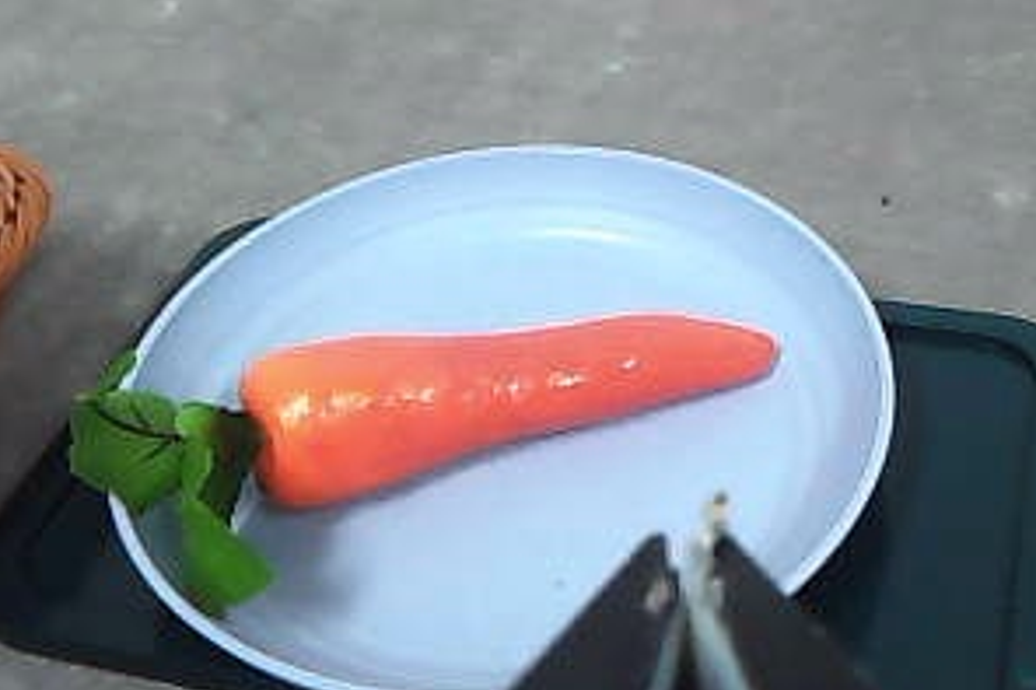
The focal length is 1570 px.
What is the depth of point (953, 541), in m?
0.395
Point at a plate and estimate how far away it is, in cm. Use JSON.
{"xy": [421, 593], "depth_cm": 38.4}
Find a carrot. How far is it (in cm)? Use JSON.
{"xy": [358, 415], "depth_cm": 38.5}
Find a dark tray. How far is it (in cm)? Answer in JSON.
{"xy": [943, 590], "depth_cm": 38.3}
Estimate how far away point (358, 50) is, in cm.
58.8
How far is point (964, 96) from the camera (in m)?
0.554
